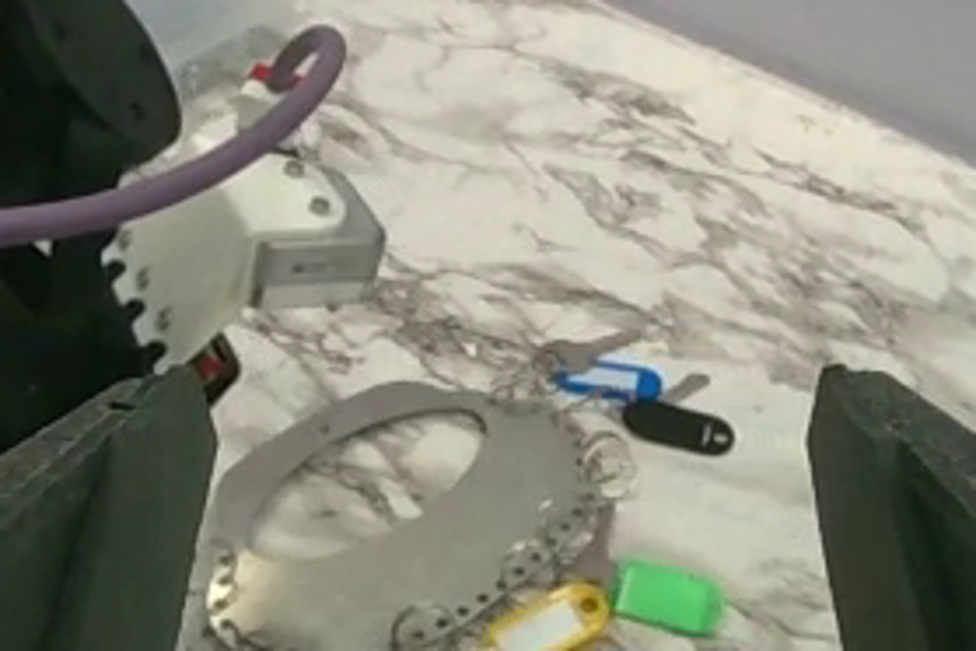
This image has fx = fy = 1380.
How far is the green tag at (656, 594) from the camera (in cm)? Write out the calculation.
True size ~ 4.0 cm
Edge pixels: (618, 585), (723, 611)
Size in the image = sqrt((723 - 618)**2 + (611 - 585)**2) = 108 px
Distance = focal length * true size / size in the image = 1380 * 4.0 / 108 = 51.1 cm
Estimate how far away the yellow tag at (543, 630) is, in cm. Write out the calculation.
True size ~ 4.3 cm
Edge pixels: (505, 650), (608, 598)
Size in the image = sqrt((608 - 505)**2 + (650 - 598)**2) = 115 px
Distance = focal length * true size / size in the image = 1380 * 4.3 / 115 = 51.6 cm
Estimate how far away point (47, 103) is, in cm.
31.3
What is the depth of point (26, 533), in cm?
10.1
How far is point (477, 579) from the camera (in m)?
0.518
